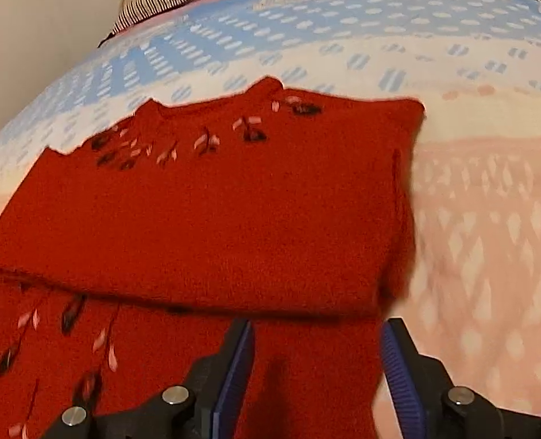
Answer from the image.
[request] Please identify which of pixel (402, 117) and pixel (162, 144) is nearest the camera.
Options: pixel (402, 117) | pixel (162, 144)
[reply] pixel (402, 117)
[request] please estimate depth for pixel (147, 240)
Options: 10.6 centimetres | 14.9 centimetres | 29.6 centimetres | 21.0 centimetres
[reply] 21.0 centimetres
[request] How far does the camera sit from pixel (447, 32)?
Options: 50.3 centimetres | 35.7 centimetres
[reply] 35.7 centimetres
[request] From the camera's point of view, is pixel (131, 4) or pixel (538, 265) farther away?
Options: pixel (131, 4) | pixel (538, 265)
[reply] pixel (131, 4)
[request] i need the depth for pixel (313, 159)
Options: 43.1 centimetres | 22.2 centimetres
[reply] 22.2 centimetres
